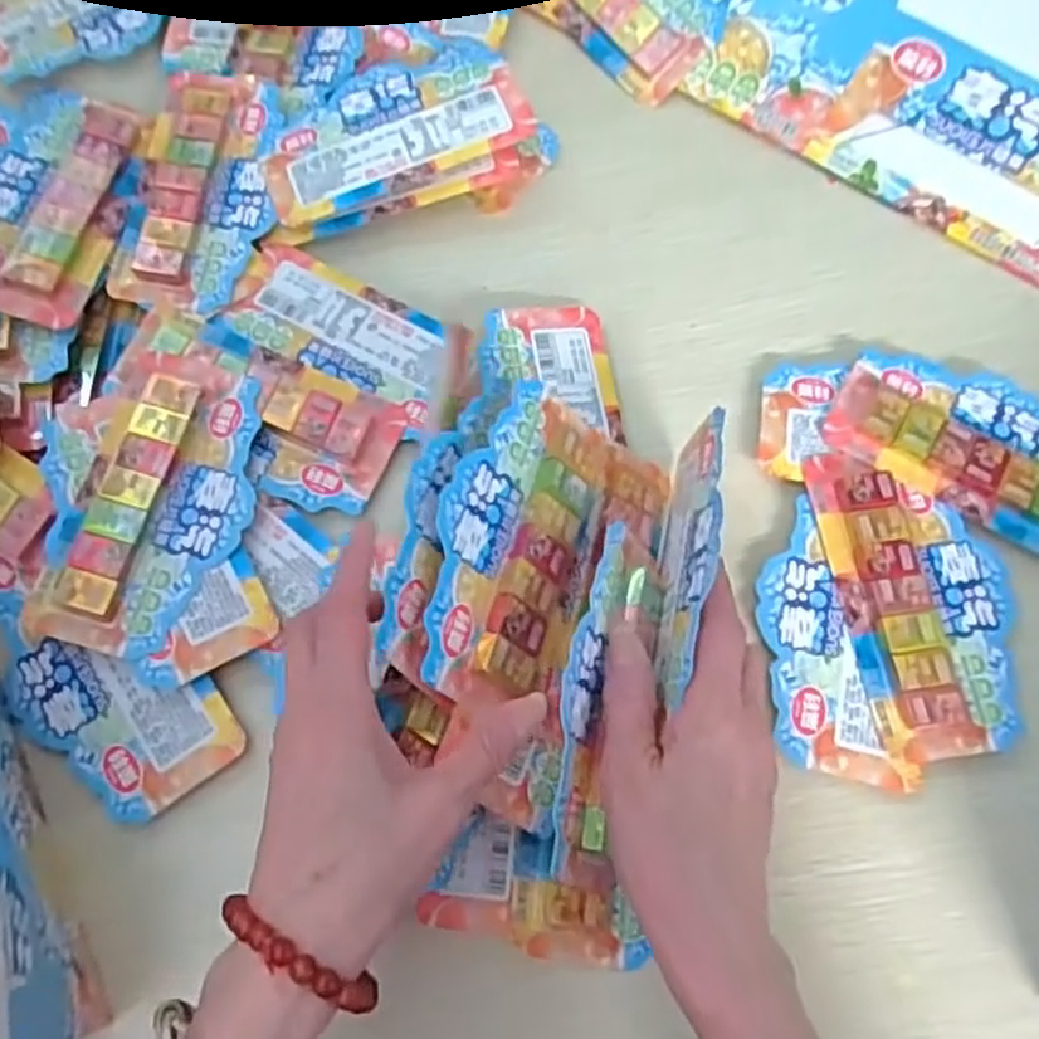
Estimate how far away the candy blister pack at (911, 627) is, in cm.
40.8
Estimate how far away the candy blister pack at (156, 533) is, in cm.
41.1
